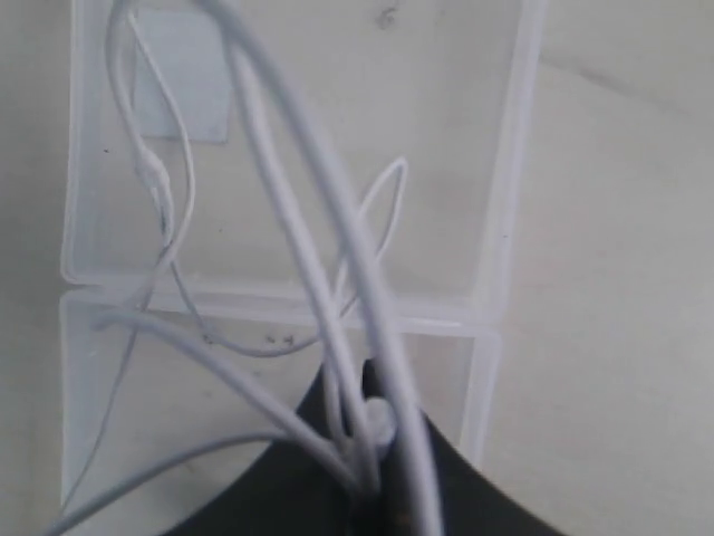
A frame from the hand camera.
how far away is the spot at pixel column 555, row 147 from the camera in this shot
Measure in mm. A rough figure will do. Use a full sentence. Relative to the camera, the spot at pixel column 555, row 147 sits at a depth of 147 mm.
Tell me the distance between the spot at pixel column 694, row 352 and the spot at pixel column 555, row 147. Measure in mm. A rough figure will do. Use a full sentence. In the real scene, the spot at pixel column 694, row 352 and the spot at pixel column 555, row 147 are separated by 70 mm, point to point.
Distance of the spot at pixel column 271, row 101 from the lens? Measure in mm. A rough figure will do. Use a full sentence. From the viewpoint of this photo, the spot at pixel column 271, row 101 is 146 mm away.
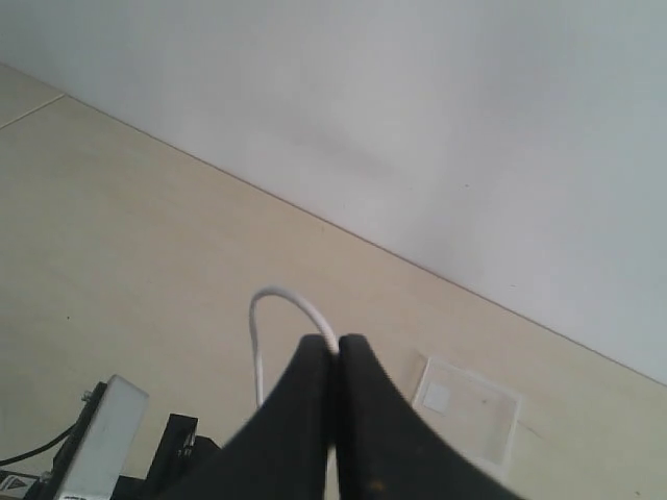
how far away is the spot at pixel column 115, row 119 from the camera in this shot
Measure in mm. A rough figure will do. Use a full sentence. Relative to the camera, the spot at pixel column 115, row 119 sits at a depth of 940 mm.
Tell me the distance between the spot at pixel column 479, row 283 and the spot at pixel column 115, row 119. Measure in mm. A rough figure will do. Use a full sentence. In the real scene, the spot at pixel column 479, row 283 and the spot at pixel column 115, row 119 are separated by 699 mm, point to point.
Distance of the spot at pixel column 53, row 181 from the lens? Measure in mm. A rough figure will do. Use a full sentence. From the viewpoint of this photo, the spot at pixel column 53, row 181 is 822 mm away.
